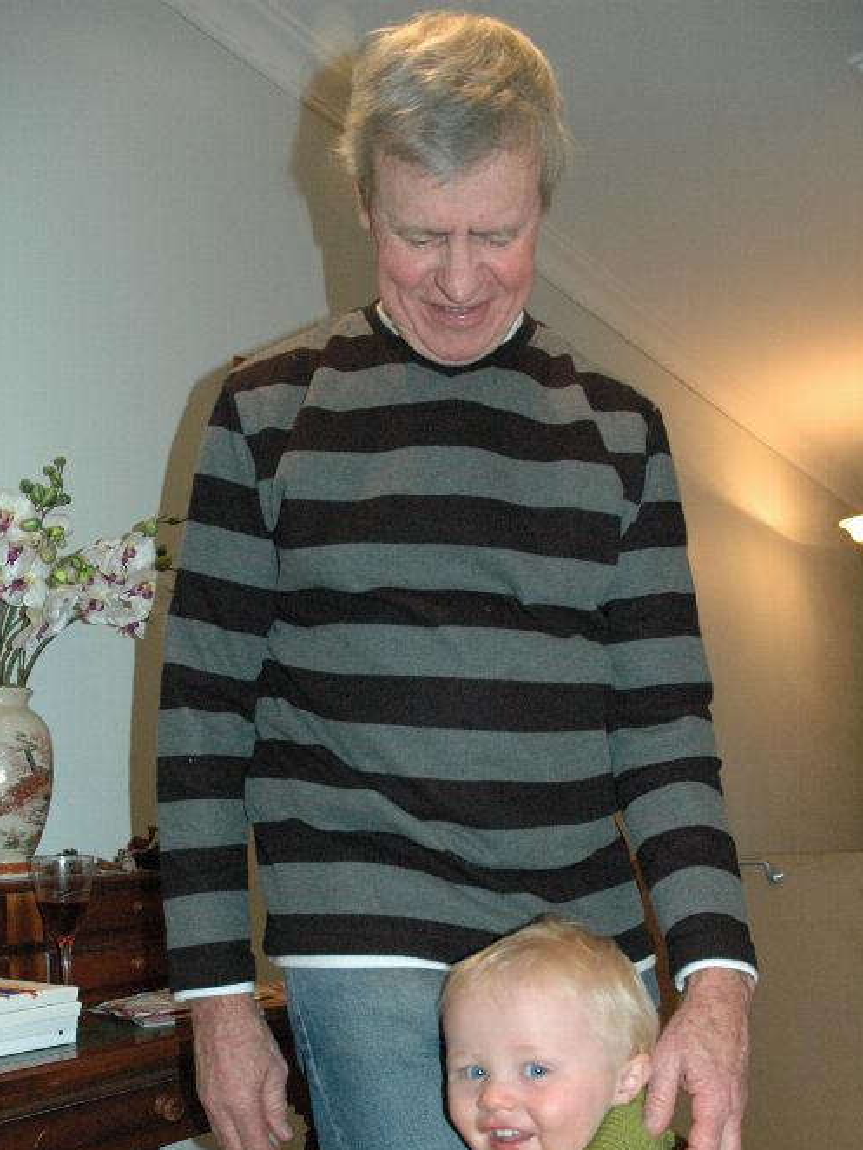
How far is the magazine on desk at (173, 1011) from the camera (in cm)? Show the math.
Opposite edges: (94, 1013), (284, 994)
Actual size ≈ 25.0 cm
Size in the image = sqrt((284 - 94)^2 + (1013 - 994)^2) = 191 px
Focal length ≈ 1250 px
Distance from the camera = focal length * actual size / size in the image = 1250 * 25.0 / 191 = 163.6 cm
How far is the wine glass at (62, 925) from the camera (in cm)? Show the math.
Opposite edges: (63, 853), (63, 984)
Actual size ≈ 17.2 cm
Size in the image = 984 - 853 = 131 px
Distance from the camera = focal length * actual size / size in the image = 1250 * 17.2 / 131 = 164.1 cm
